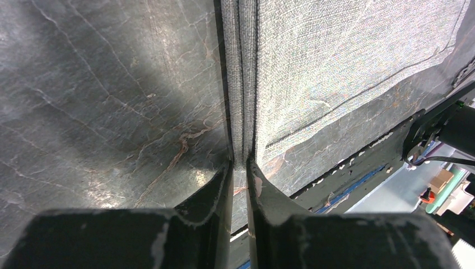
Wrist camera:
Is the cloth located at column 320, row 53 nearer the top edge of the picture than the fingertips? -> Yes.
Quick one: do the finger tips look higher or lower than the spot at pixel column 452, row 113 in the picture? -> The finger tips are lower in the picture.
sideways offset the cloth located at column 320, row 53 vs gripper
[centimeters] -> That's 5.0 cm right.
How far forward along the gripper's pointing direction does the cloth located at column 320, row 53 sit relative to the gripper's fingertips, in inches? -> 1.9 in from the fingertips.
